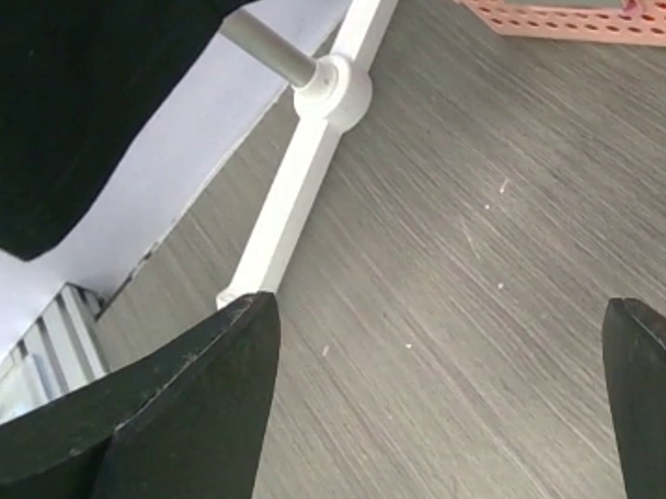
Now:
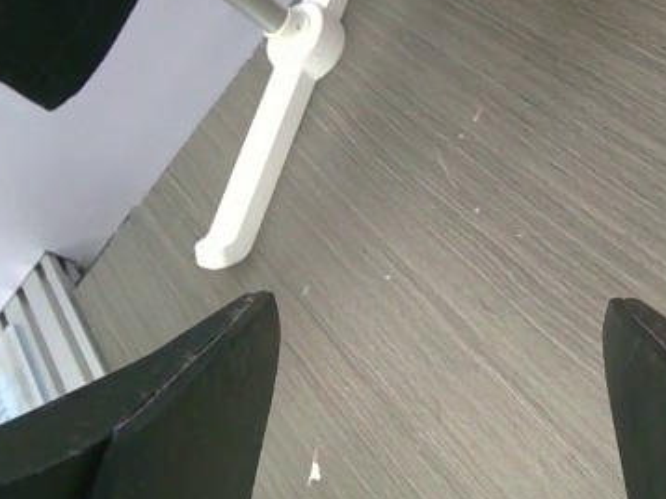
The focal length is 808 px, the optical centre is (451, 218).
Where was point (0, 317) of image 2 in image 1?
[20, 345]
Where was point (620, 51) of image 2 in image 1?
[651, 133]
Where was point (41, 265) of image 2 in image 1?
[62, 296]
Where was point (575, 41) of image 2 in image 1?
[606, 119]
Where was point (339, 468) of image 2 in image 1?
out of view
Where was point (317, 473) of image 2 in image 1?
out of view
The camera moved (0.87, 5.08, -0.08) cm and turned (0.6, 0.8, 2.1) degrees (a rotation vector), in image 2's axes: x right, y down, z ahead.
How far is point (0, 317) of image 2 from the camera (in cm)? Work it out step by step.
Match in image 1: (20, 345)
Lens distortion: small
With the camera's turn undone = (20, 345) rotated by (-0.6, -0.8, -2.1) degrees = (10, 371)
Shift in y = 371 - 317 = 54 px
Pixels from centre = 371 - 218 = 153 px
Depth = (focal length * move down - pixels from centre * move ahead) / shift = (808 * 5.08 - 153 * (-0.08)) / 54 = (4104.64 - (-12.24)) / 54 = 4116.88 / 54 = 76.2 cm
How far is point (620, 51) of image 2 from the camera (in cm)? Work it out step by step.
Match in image 1: (651, 133)
Lens distortion: small
With the camera's turn undone = (651, 133) rotated by (-0.6, -0.8, -2.1) degrees = (636, 135)
Shift in y = 135 - 51 = 84 px
Pixels from centre = 135 - 218 = -83 px
Depth = (focal length * move down - pixels from centre * move ahead) / shift = (808 * 5.08 - (-83) * (-0.08)) / 84 = (4104.64 - 6.64) / 84 = 4098 / 84 = 48.8 cm
